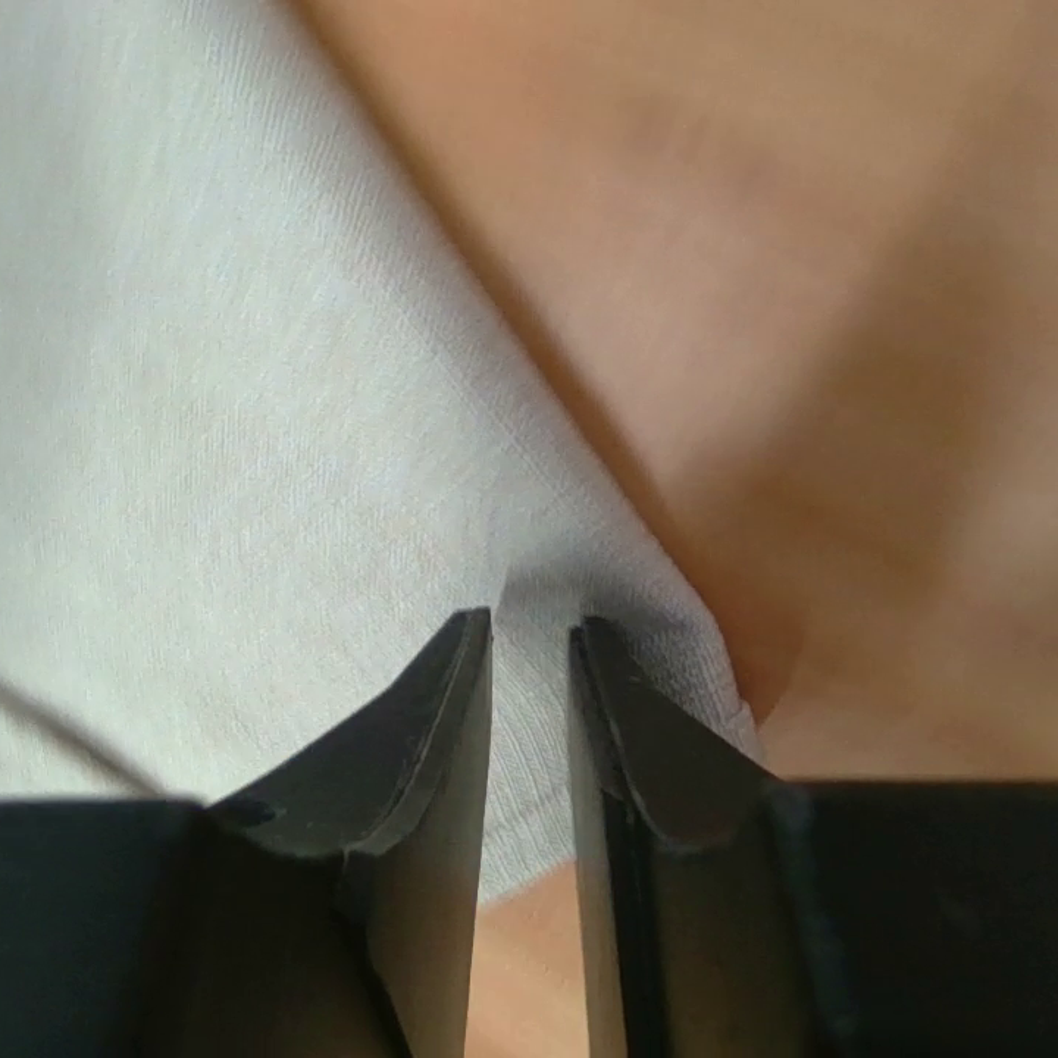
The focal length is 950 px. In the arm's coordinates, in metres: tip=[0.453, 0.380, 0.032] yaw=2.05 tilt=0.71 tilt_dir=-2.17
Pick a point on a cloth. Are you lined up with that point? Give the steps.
Cloth: at (88, 435)
Spot straight below the gripper: (545, 617)
Error right in the image: about -0.097 m
Error up in the image: about 0.026 m
Image right, in the arm's axes = (cos(yaw), sin(yaw)) = (cos(2.05), sin(2.05)) = (-0.461, 0.887)
Image up, in the arm's axes = (-sin(yaw), cos(yaw)) = (-0.887, -0.461)
Move = error right * image right + error up * image up = -0.097 * (-0.461, 0.887) + 0.026 * (-0.887, -0.461) = (0.022, -0.098) m
Goal = tip + move = (0.453, 0.380) + (0.022, -0.098) = (0.475, 0.282) m
Length of the move = sqrt(0.022^2 + (-0.098)^2) = 0.100 m
Lined up (within 0.02 m)? 0.100 >= 0.02, so no
